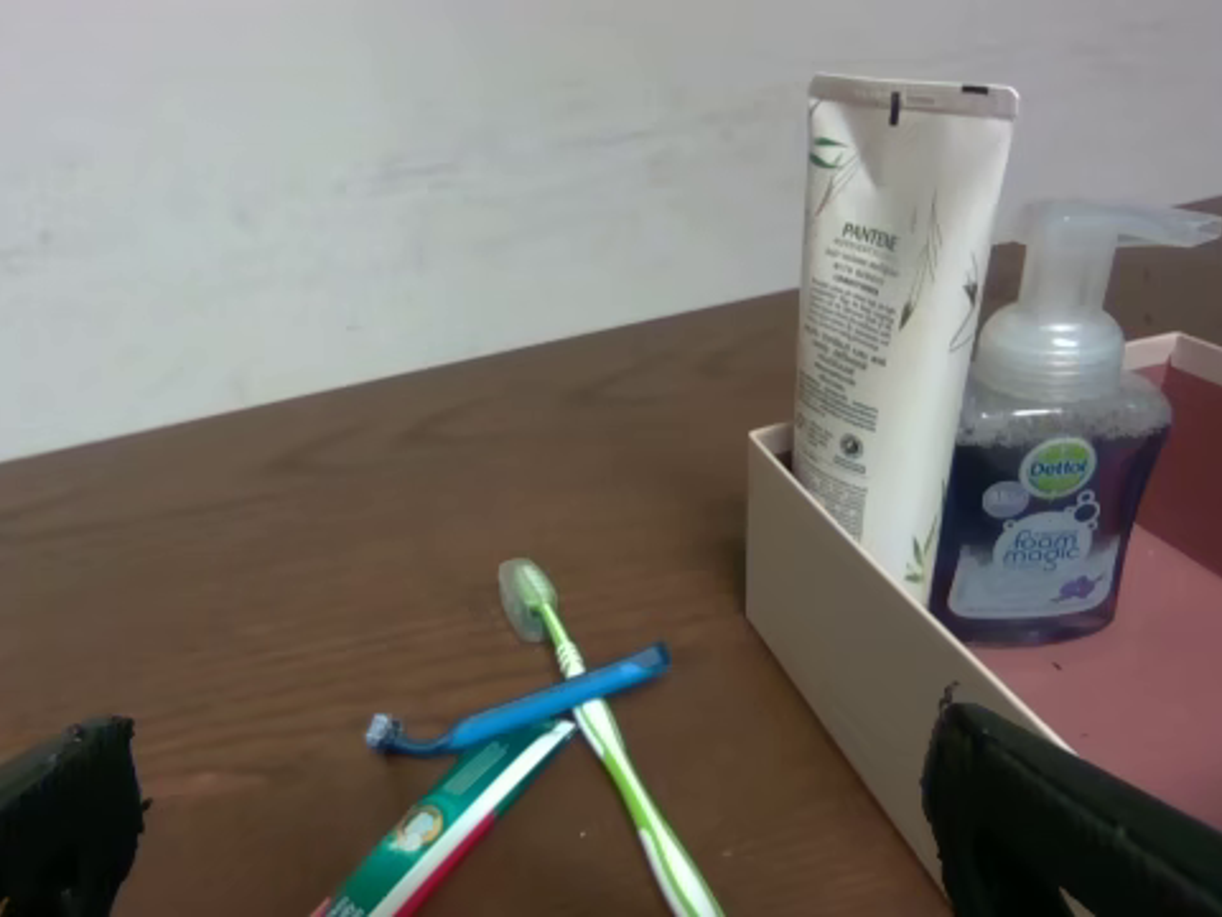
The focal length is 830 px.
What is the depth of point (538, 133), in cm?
56.9
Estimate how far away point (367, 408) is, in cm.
58.6
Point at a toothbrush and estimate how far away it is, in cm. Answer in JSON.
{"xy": [523, 584], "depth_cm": 36.9}
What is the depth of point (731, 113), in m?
0.592
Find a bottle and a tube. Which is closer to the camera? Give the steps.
Bottle: at (1065, 419), depth ~ 27.3 cm
Tube: at (907, 138), depth ~ 22.3 cm
Depths: 22.3 < 27.3
Closer: tube
